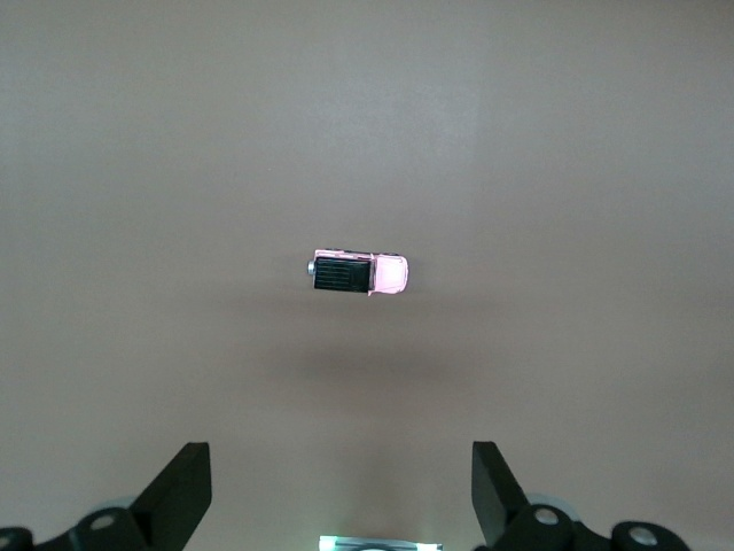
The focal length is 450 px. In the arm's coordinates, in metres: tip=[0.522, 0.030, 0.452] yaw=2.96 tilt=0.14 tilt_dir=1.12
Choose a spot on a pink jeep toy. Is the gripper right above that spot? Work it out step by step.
Pink jeep toy: pixel (359, 273)
Going straight down, the gripper lands at: (375, 251)
Offset right in the picture ~ -0.019 m
Offset up in the picture ~ -0.022 m
Picture right, in the arm's axes = (cos(yaw), sin(yaw)) = (cos(2.96), sin(2.96)) = (-0.984, 0.181)
Picture up, in the arm's axes = (-sin(yaw), cos(yaw)) = (-0.181, -0.984)
Move = offset right * picture right + offset up * picture up = -0.019 * (-0.984, 0.181) + (-0.022) * (-0.181, -0.984) = (0.023, 0.018) m
Target = tip + move = (0.522, 0.030) + (0.023, 0.018) = (0.545, 0.048) m
Length of the move = sqrt(0.023**2 + 0.018**2) = 0.029 m
Lined up (within 0.02 m)? 0.029 >= 0.02, so no
